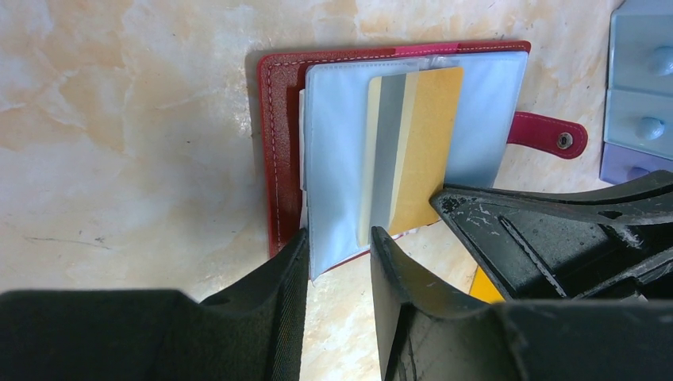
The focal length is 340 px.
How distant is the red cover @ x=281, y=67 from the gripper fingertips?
Distance is 0.072 metres.
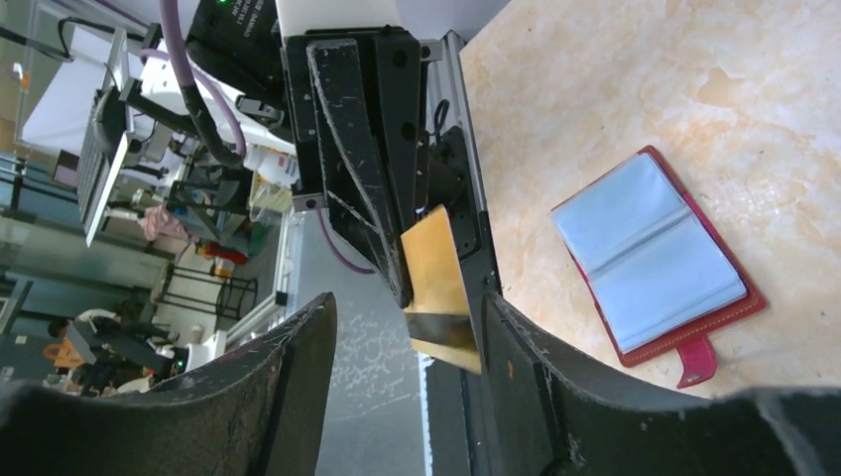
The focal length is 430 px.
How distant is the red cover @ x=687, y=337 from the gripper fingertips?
Distance is 0.245 metres.
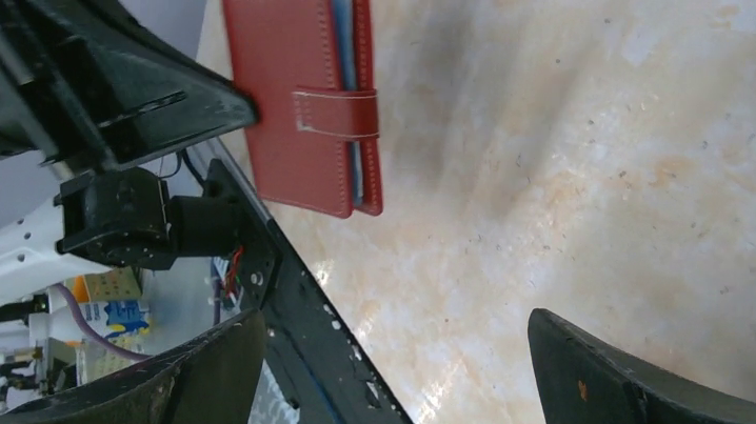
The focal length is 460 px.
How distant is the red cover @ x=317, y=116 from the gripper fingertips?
Distance is 0.108 metres.
